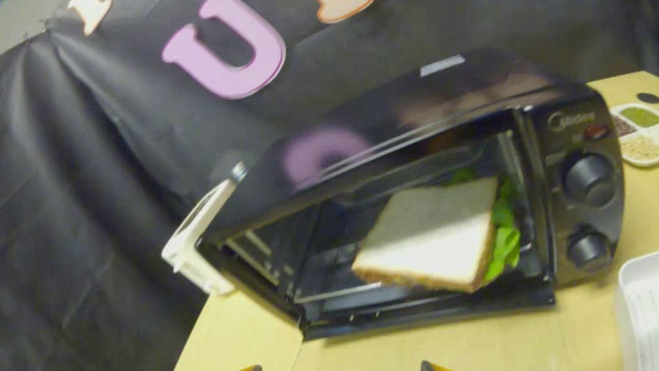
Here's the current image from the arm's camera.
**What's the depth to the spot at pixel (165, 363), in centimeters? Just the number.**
60.1

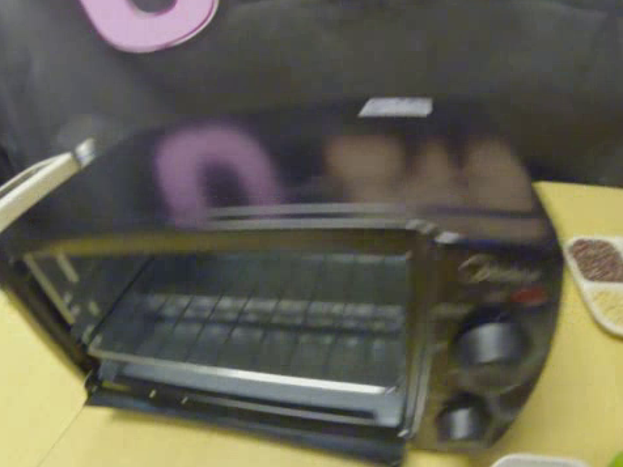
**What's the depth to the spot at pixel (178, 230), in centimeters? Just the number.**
18.3

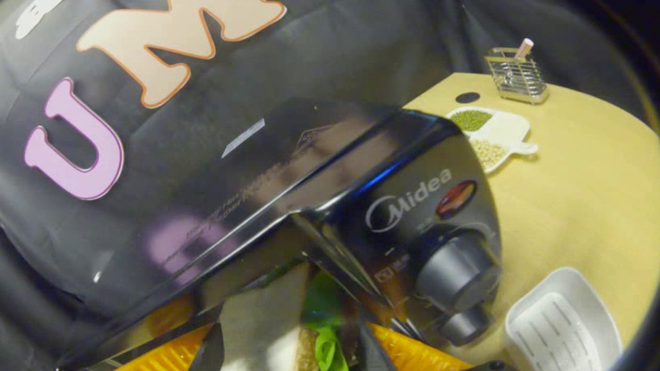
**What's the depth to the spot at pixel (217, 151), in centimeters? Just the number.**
50.5

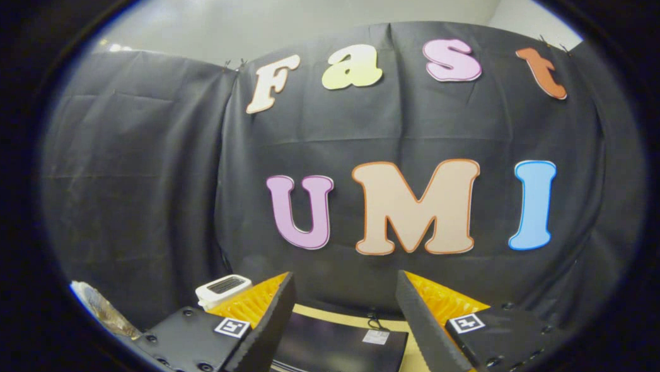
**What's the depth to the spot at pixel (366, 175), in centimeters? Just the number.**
56.9

